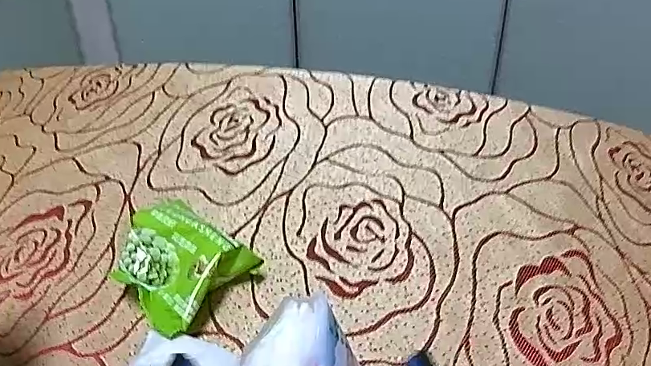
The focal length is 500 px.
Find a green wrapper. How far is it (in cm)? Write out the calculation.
Position in the image: (173, 258)
Edges: (136, 293), (212, 226)
Size in the image = sqrt((212 - 136)^2 + (293 - 226)^2) = 101 px
Actual size: about 4.2 cm
Distance from the camera = focal length * actual size / size in the image = 500 * 4.2 / 101 = 20.8 cm
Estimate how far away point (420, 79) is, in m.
0.834
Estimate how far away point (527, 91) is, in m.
0.806
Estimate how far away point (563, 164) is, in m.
0.264
